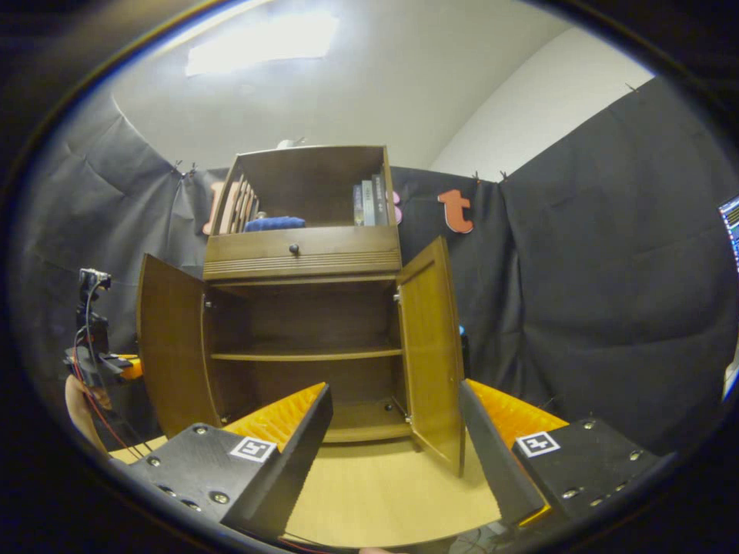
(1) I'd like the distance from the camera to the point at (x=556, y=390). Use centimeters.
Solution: Around 76.6 centimeters.
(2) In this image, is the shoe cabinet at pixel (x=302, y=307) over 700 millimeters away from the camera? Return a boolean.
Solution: True
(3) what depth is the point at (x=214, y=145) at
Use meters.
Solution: Approximately 1.982 meters.
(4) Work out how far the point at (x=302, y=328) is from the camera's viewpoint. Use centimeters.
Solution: Roughly 90.3 centimeters from the viewpoint.
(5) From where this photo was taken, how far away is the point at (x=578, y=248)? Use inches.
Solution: Looks like 30.9 inches.
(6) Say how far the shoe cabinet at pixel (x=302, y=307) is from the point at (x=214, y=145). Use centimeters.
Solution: Straight line: 256.5 centimeters.
